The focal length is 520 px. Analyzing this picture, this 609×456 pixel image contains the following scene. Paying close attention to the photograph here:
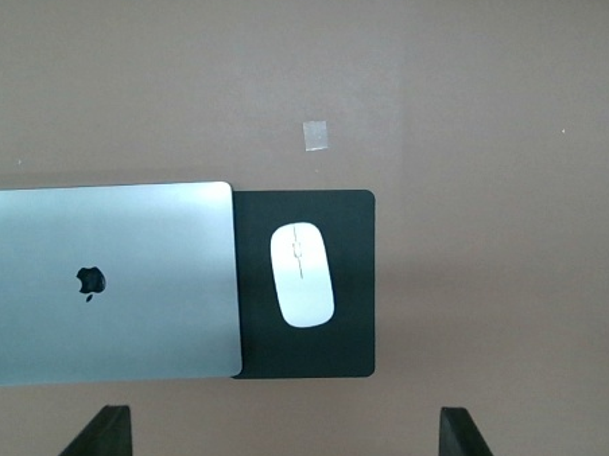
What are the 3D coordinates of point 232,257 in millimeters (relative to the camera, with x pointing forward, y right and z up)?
(553, -76, -31)

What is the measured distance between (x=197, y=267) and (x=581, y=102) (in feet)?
1.46

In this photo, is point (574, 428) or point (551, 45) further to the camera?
point (574, 428)

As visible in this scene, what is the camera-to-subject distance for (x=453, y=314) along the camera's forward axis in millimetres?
570

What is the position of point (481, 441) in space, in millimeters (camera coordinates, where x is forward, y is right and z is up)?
(125, 43, -52)

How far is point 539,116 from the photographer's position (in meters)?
0.55

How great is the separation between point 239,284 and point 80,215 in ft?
0.59

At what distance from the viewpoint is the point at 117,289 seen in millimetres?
557

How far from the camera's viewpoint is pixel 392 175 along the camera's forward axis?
55.4cm

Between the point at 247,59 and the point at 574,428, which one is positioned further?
the point at 574,428

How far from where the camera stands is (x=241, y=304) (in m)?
0.57

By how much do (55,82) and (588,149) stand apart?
56.8 cm

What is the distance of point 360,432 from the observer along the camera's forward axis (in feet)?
1.92

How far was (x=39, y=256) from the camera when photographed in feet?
1.82

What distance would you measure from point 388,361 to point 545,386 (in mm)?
179

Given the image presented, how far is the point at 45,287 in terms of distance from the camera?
0.56 meters

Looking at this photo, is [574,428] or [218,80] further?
[574,428]

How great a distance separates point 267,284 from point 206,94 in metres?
0.21

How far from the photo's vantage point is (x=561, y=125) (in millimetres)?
546

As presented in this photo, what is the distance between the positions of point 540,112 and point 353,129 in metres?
0.20

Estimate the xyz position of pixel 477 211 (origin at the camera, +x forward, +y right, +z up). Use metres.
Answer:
(0.557, 0.187, 0.018)
